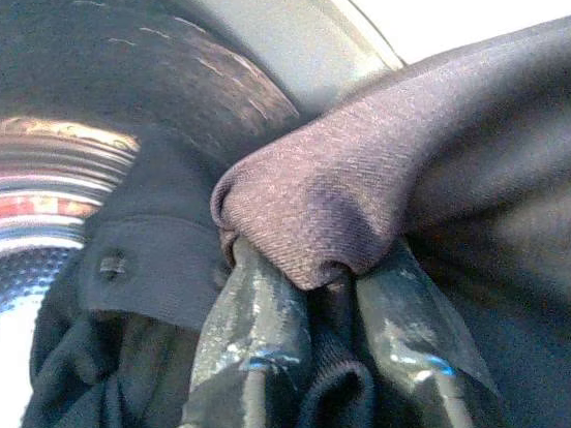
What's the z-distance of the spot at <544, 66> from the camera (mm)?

About 69 millimetres.

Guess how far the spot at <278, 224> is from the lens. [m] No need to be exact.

About 0.06 metres.

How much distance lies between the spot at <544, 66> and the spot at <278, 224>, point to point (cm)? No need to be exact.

About 5 centimetres.

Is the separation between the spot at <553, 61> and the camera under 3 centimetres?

No.

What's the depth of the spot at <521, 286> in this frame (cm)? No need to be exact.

About 9 centimetres.

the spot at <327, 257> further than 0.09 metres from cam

No.

